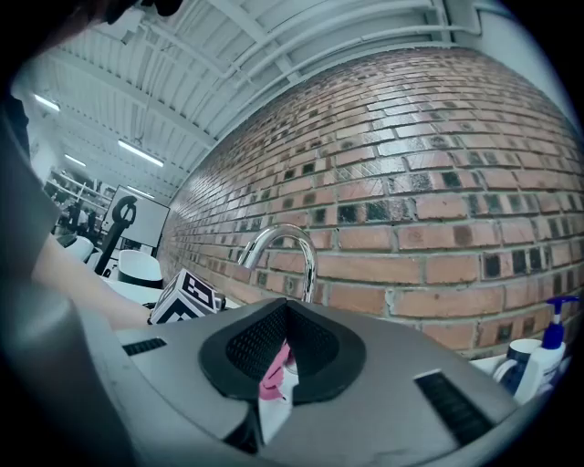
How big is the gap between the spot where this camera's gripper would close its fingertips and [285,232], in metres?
0.102

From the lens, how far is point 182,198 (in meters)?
1.957

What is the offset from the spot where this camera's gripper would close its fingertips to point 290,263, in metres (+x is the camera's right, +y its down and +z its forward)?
(0.015, 0.031, 0.254)

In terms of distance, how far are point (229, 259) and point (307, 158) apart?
19.27 inches

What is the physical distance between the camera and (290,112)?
66.9 centimetres

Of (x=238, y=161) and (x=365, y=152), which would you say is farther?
(x=238, y=161)

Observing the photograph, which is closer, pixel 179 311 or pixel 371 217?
pixel 179 311

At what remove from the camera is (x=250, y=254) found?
159 mm

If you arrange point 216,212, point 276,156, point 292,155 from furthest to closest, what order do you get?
point 216,212
point 276,156
point 292,155

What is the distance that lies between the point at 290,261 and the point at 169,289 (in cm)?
27.5

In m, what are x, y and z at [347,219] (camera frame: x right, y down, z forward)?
(0.139, -0.029, 0.306)

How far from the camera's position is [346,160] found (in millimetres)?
355

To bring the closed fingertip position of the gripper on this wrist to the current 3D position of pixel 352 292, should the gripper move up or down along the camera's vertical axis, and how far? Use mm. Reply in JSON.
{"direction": "down", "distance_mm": 71}

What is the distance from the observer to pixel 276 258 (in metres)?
0.392

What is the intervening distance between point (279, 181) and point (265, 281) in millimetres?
354

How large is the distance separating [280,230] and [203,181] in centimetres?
146.3

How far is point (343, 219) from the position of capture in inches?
12.28

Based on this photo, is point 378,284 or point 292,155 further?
point 292,155

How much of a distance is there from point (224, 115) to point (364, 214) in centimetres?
237.6

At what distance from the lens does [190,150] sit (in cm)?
225.3

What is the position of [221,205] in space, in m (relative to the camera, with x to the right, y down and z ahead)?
(-0.384, -0.151, 0.749)

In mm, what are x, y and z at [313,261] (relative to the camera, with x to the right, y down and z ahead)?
(45, 52, 234)

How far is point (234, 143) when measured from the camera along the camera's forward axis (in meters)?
1.096

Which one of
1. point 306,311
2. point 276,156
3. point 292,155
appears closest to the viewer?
point 306,311

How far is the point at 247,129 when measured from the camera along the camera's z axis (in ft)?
3.314

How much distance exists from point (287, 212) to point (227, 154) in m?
1.040

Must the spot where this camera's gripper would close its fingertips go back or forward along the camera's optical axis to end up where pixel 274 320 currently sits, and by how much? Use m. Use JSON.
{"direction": "back", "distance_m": 0.020}
